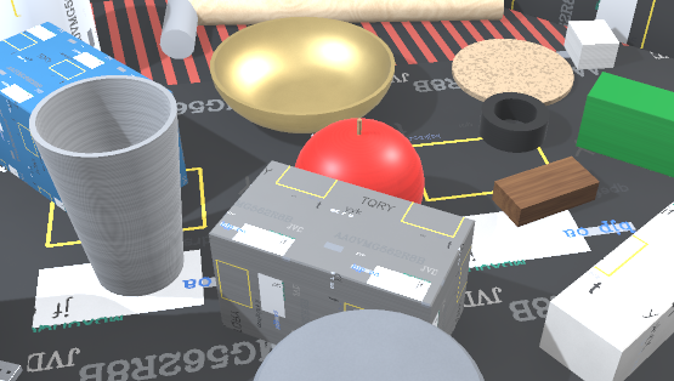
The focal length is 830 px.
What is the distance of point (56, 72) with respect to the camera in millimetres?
532

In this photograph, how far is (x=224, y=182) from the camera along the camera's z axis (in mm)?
564

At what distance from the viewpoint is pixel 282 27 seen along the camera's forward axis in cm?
65.8

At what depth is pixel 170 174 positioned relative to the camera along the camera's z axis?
444 mm

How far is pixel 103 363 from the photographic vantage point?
45.1 centimetres

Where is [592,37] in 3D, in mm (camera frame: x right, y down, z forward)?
(207, -125, 665)

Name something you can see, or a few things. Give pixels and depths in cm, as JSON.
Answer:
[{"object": "hammer", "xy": [333, 6], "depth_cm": 71.2}, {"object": "cup", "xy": [117, 185], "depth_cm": 42.3}]

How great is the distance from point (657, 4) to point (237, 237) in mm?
435

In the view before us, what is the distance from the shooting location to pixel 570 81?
2.133 ft

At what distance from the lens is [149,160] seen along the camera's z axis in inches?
16.67

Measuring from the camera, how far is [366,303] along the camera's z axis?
0.40 meters

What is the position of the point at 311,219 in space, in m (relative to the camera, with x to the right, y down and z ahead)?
(-0.013, 0.015, 0.429)
